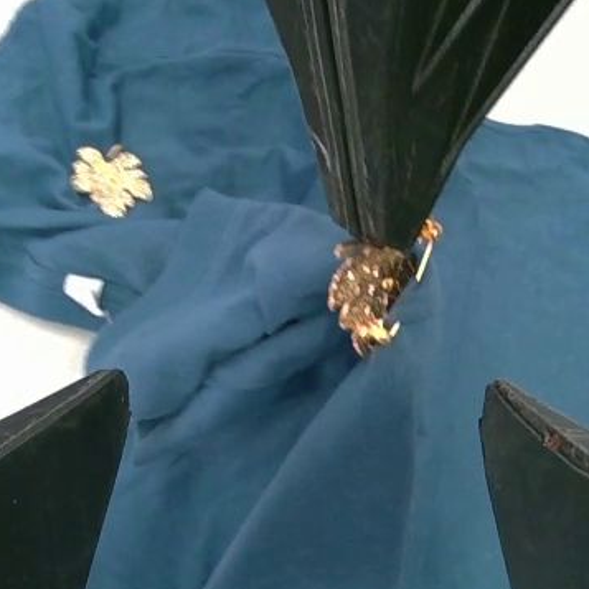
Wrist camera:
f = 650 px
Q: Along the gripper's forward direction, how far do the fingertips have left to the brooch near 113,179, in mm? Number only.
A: 187
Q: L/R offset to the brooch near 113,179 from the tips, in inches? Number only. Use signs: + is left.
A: 4.2
